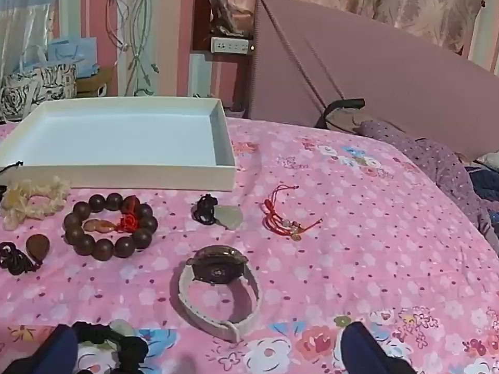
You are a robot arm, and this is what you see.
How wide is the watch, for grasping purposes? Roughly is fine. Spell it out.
seven centimetres
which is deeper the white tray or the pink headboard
the pink headboard
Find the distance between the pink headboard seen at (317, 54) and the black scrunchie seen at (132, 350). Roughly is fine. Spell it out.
one hundred twenty-two centimetres
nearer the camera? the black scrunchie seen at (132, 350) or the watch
the black scrunchie
